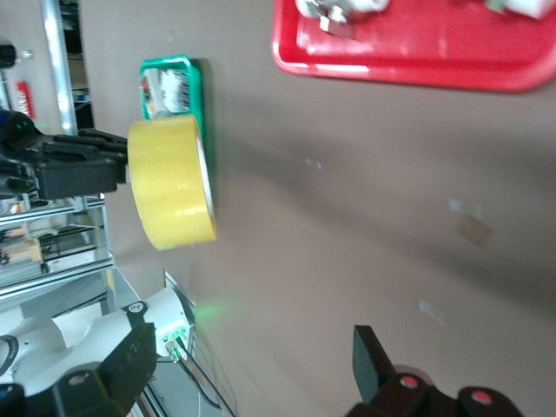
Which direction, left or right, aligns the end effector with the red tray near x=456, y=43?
right

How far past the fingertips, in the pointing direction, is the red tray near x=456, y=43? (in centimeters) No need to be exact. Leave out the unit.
17

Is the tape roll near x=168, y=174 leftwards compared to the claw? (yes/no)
Yes.

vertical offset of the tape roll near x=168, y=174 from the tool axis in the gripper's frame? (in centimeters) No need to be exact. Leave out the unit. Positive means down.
-8

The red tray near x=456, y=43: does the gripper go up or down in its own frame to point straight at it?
up

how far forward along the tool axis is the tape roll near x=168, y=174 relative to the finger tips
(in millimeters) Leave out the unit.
94

